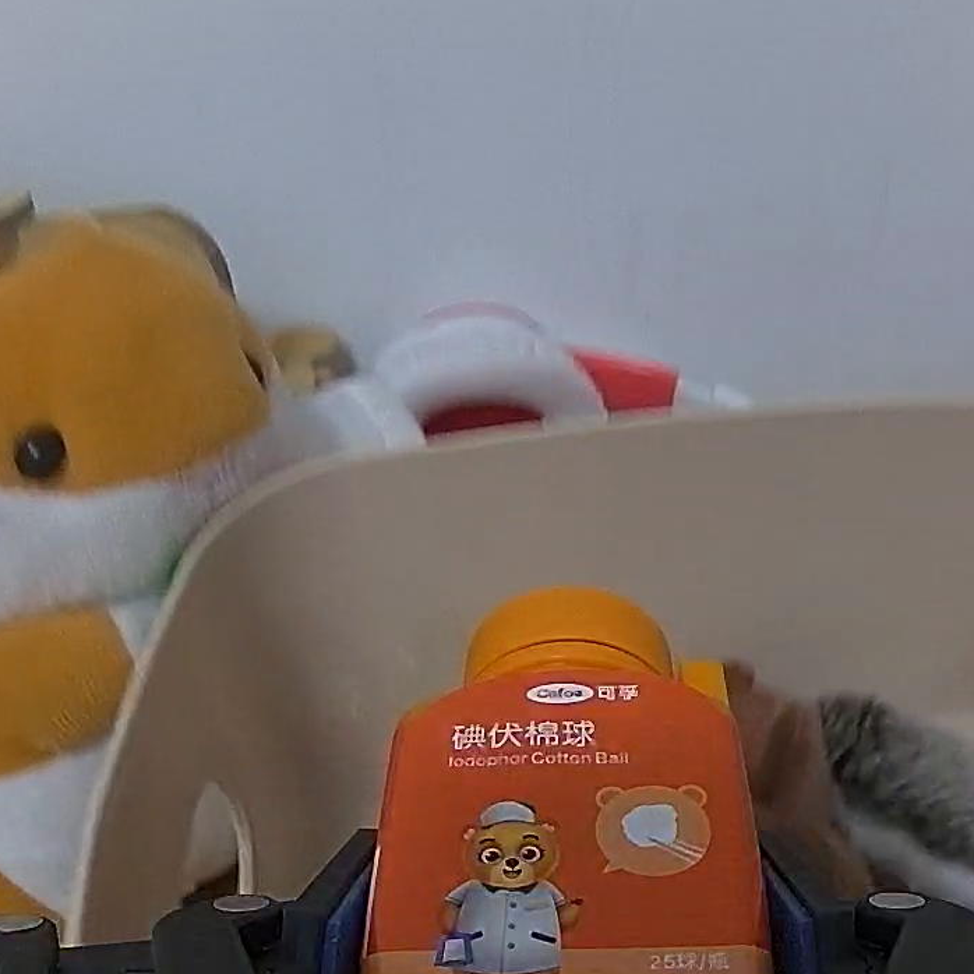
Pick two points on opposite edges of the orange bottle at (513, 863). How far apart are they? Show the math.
True span ≈ 4.4 cm
Opposite edges: (373, 873), (756, 848)
Span in the image = √((756 - 373)² + (873 - 848)²) = 384 px
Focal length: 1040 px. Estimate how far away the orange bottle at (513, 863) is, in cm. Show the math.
Distance = focal length × true span / span in the image = 1040 × 4.4 / 384 = 11.9 cm
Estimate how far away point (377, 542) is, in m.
0.23
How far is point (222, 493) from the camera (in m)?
0.21
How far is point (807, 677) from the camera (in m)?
0.28
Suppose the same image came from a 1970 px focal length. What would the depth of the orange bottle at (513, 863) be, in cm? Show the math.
Distance = focal length × true span / span in the image = 1970 × 4.4 / 384 = 22.6 cm
